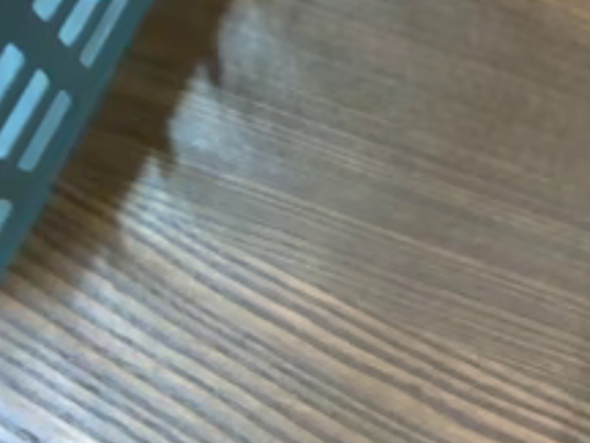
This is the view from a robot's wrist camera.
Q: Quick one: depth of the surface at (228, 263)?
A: approx. 31.4 cm
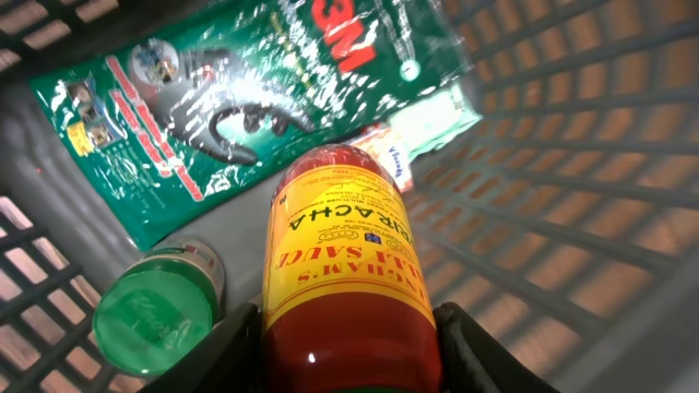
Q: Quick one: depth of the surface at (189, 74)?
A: approx. 26.6 cm
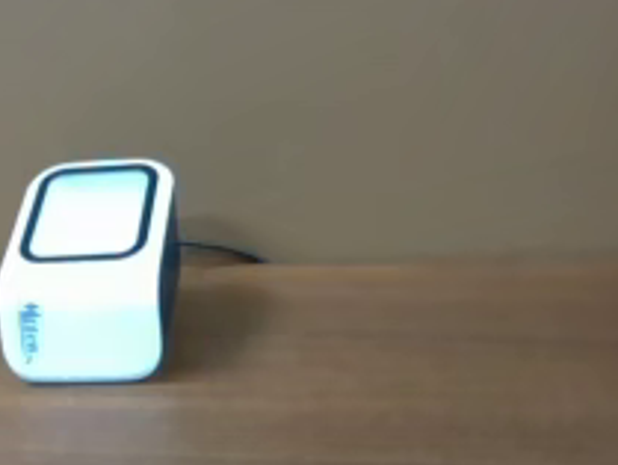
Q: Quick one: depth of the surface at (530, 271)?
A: approx. 61.2 cm
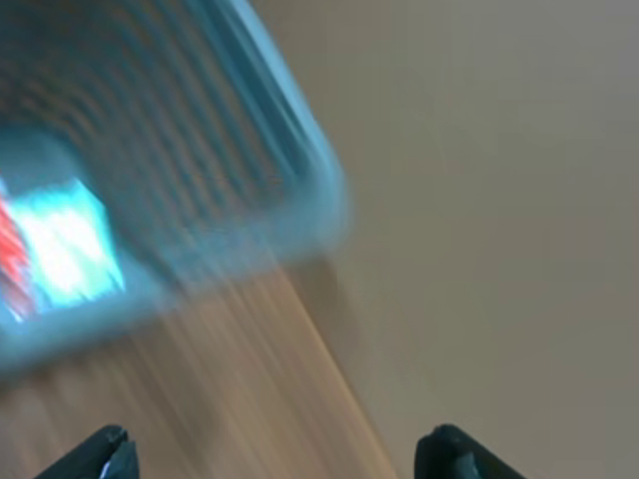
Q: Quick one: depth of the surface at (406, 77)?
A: approx. 55.9 cm
